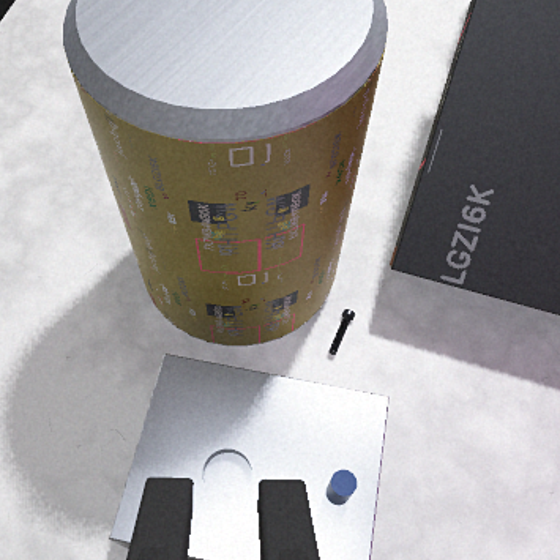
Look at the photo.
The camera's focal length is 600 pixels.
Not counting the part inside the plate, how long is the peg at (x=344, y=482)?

1.4 centimeters

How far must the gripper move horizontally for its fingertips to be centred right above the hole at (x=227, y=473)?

1.6 centimeters

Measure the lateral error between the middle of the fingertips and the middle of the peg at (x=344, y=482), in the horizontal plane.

3.1 centimeters

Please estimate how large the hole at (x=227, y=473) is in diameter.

1.4 centimeters

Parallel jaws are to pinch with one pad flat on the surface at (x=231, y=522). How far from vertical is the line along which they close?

0°

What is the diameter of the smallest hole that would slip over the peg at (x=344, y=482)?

0.7 centimeters

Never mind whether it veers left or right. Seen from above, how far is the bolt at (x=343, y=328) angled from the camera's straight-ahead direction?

20°

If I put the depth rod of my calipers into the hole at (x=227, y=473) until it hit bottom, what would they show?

0.5 centimeters

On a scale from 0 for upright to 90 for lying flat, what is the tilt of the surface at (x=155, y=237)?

0°

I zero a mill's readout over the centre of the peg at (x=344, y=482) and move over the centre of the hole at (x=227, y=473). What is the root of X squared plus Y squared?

3.2 centimeters

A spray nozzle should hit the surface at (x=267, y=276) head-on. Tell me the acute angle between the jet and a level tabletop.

0°

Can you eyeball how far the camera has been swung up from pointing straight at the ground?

31°

